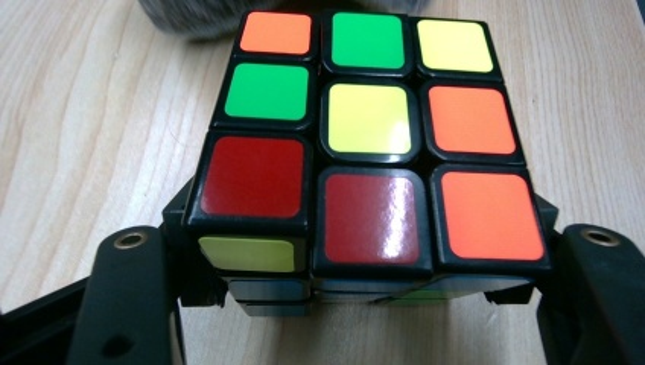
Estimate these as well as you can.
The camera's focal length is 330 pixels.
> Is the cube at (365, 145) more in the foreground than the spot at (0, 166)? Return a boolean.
True
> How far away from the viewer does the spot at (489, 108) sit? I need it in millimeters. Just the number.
70
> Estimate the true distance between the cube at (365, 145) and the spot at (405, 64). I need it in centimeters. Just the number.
2.5
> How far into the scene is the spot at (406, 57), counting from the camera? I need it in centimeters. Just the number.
7.6
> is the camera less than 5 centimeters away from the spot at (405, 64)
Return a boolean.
False
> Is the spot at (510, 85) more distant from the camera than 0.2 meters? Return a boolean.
False
